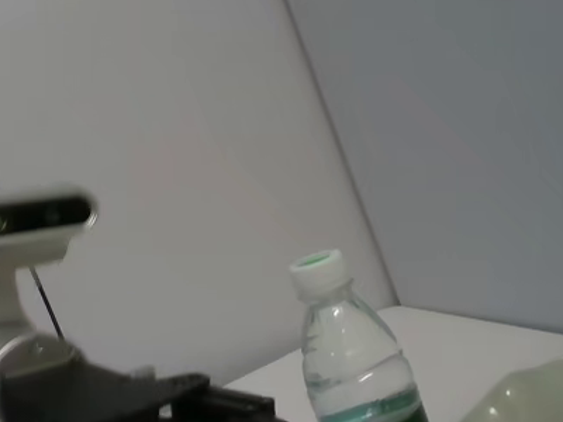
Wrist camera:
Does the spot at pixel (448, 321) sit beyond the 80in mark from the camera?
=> nope
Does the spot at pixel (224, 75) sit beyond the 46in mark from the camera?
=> nope
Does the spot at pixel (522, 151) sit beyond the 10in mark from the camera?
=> yep
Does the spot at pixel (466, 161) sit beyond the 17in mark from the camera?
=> yep
